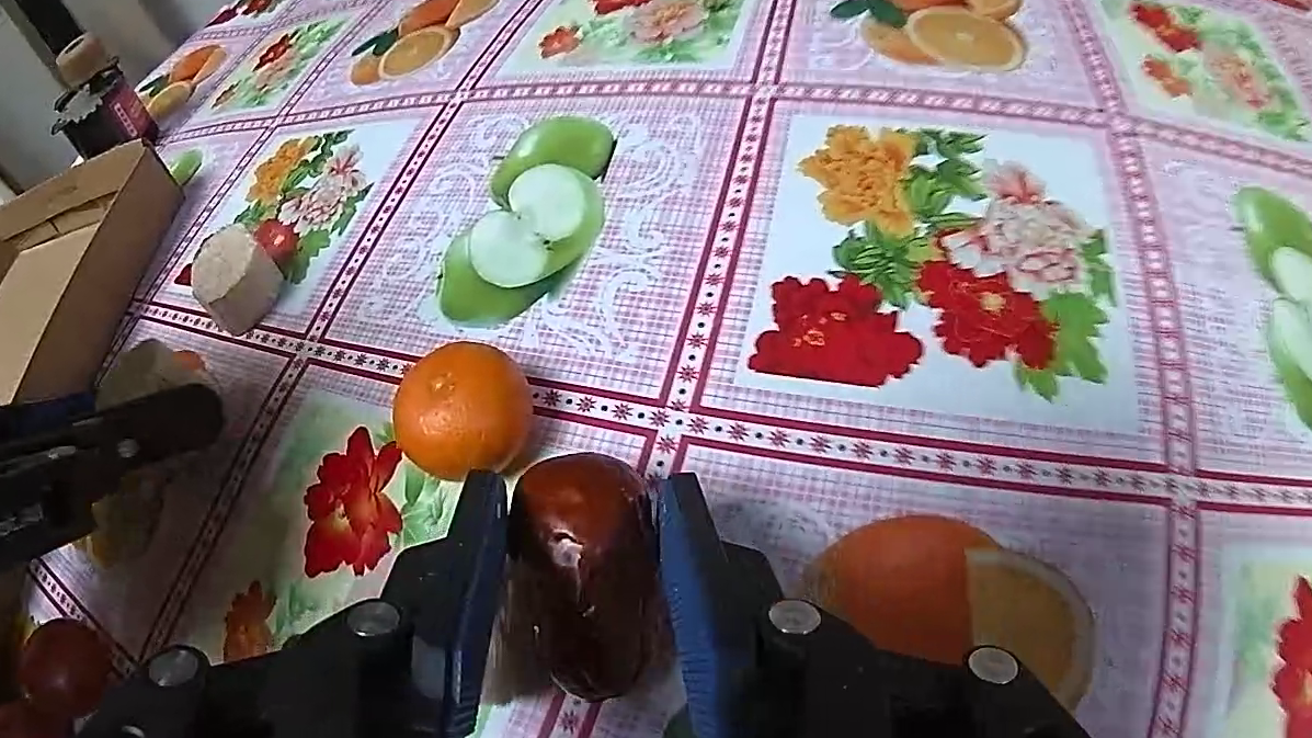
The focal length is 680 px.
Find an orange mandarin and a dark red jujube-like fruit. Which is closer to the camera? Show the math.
Orange mandarin: at (464, 407), depth ~ 14.8 cm
Dark red jujube-like fruit: at (585, 570), depth ~ 10.7 cm
Depths: 10.7 < 14.8
Closer: dark red jujube-like fruit
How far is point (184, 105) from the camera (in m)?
0.41
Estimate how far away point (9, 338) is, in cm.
28.7
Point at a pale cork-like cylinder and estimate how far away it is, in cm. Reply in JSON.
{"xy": [238, 282], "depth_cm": 21.1}
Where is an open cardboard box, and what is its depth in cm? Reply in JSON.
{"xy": [33, 276], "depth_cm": 31.8}
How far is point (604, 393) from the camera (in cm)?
16.5
